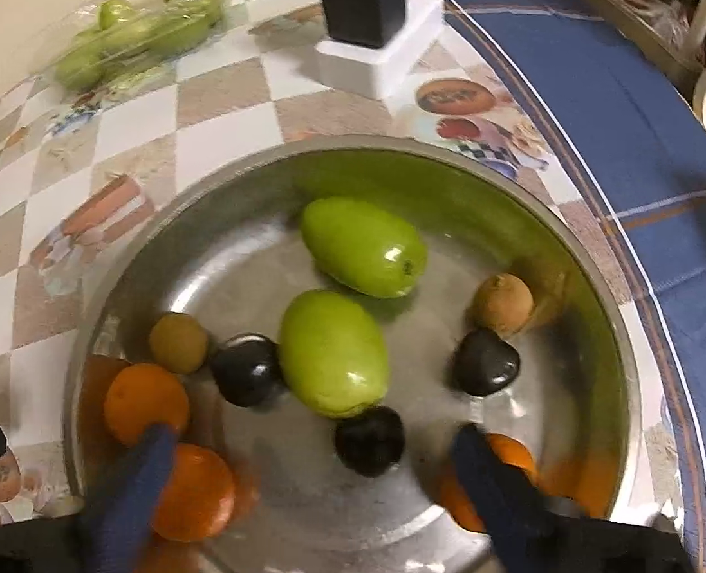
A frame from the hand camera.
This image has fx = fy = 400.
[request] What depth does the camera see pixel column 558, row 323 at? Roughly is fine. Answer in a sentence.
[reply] Pixel column 558, row 323 lies at roughly 15 cm from the camera.
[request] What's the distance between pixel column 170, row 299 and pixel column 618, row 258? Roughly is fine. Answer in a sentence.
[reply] Measured point to point, pixel column 170, row 299 and pixel column 618, row 258 are 23 cm apart.
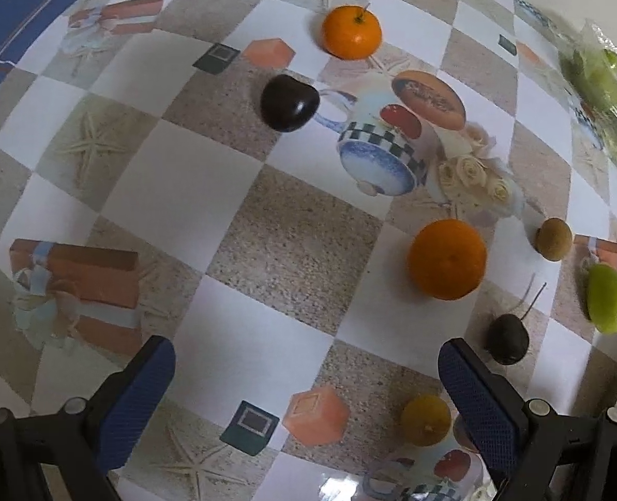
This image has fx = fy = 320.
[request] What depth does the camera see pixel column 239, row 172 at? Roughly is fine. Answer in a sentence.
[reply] Pixel column 239, row 172 lies at roughly 15 cm from the camera.
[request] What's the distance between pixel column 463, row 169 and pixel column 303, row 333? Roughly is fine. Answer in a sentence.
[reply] Measured point to point, pixel column 463, row 169 and pixel column 303, row 333 are 13 cm apart.
